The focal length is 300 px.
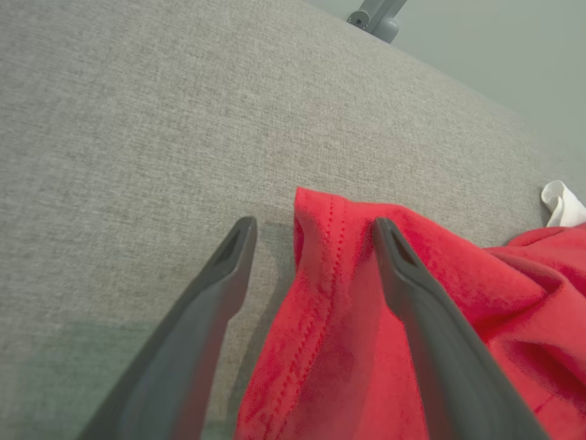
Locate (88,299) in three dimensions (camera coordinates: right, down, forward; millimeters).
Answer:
(-66, 26, 97)

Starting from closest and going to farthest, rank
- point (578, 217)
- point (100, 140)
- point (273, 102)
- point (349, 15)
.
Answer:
1. point (100, 140)
2. point (273, 102)
3. point (578, 217)
4. point (349, 15)

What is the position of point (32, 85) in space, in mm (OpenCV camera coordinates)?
(-98, -50, 110)

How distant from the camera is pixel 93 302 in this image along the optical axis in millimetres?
98

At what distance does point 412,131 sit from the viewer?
190 mm

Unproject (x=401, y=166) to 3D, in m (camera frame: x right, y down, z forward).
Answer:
(0.064, -0.031, 0.173)

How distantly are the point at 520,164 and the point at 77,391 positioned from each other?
12.10 inches

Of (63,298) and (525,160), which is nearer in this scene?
(63,298)

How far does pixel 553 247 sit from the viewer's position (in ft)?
0.586

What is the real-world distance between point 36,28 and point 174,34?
5.5 cm

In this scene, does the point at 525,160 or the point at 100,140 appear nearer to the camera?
the point at 100,140

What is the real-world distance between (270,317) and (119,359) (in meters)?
0.051

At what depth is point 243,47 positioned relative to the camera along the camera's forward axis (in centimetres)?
15.8

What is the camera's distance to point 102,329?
9.6 centimetres

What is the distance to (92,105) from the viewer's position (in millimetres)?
117

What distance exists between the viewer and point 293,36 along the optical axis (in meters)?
0.178

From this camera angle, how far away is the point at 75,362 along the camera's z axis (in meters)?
0.092

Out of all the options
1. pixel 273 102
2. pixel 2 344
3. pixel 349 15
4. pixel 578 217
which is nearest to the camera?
pixel 2 344

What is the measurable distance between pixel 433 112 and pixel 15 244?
0.236 metres

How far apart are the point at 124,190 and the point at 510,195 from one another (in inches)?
9.53

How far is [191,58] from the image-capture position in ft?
0.467

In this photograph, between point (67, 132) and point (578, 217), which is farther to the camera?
point (578, 217)

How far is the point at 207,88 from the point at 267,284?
0.094m
